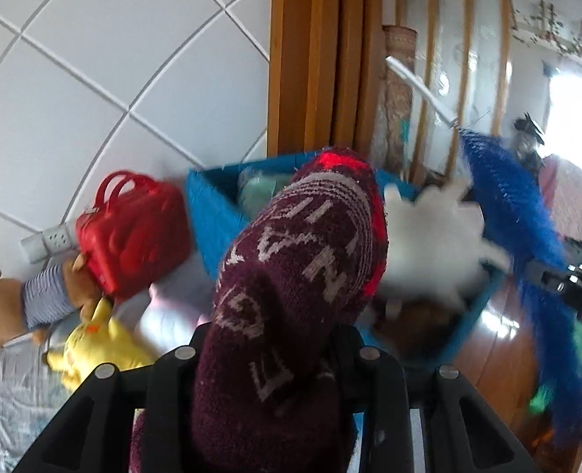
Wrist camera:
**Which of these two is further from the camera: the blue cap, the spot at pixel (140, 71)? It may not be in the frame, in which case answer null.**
null

**Which is the far one, the blue crate located at (213, 217) or the spot at pixel (450, 351)? It may not be in the frame, in which case answer null.**
That would be the blue crate located at (213, 217).

**Check whether the camera can see a maroon knitted sock. Return a boolean.**
True

**Locate the yellow plush and estimate the distance from the camera (m). It may not be in the frame, in which case answer null.**
(98, 344), 0.36 meters

**How far does the camera sit from the red toy case in m? Roughly is fine. It may not be in the frame, in which case answer null.**
Somewhere near 0.53 meters.

